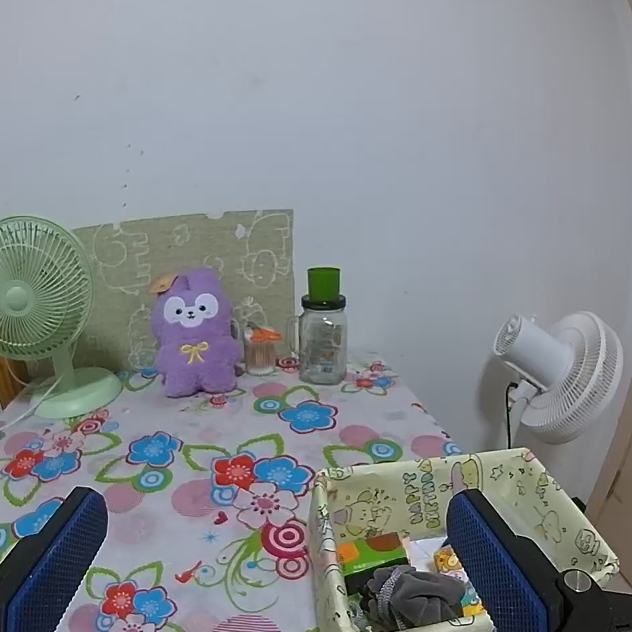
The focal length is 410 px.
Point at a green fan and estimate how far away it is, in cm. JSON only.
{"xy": [25, 283], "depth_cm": 47.0}
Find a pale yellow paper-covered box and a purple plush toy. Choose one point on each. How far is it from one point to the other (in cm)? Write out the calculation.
Pale yellow paper-covered box: at (388, 496), depth ≈ 31.2 cm
Purple plush toy: at (199, 352), depth ≈ 64.0 cm
Gap across the image ≈ 24.9 cm
Depth gap = 64.0 - 31.2 = 32.8 cm
Total distance = √(gap across the image² + depth gap²) = √(24.9² + 32.8²) = 41.2 cm
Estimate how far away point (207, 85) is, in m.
0.589
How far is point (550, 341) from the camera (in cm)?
67.0
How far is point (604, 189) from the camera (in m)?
0.713
